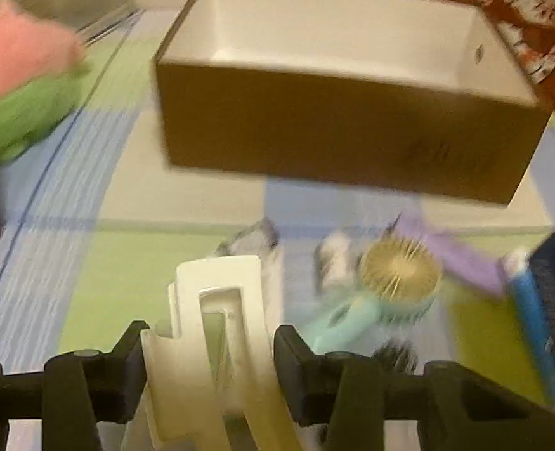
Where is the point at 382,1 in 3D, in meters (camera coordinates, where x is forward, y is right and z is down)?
(0.524, 0.135, -0.269)

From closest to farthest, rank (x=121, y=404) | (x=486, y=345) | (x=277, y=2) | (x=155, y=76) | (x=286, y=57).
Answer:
(x=121, y=404), (x=486, y=345), (x=155, y=76), (x=277, y=2), (x=286, y=57)

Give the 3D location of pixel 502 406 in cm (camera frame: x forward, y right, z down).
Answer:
(7.9, 4.4, 3.4)

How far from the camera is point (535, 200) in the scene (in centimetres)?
44.6

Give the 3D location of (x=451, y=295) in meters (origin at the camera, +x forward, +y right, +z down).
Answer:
(0.365, 0.142, 0.056)

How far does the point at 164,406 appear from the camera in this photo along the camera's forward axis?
12.9 centimetres

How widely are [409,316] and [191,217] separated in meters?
0.200

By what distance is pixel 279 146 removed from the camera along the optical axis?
0.409m

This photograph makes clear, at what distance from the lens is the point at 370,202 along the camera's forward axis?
428 mm

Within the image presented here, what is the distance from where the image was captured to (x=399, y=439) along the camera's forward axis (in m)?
0.273

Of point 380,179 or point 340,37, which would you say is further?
point 340,37

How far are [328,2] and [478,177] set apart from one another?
284 millimetres

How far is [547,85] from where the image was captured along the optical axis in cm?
53.9

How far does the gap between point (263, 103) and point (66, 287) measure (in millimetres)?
217

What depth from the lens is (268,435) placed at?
5.28 inches

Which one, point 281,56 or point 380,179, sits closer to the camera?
point 380,179

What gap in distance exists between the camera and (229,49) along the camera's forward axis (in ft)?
1.951

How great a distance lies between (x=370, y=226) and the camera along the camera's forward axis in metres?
0.410

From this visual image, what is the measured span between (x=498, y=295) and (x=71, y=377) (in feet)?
1.180

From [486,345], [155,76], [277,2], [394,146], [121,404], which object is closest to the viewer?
[121,404]

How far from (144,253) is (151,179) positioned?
0.288 ft

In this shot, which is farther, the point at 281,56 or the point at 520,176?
the point at 281,56

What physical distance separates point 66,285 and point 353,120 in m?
0.267
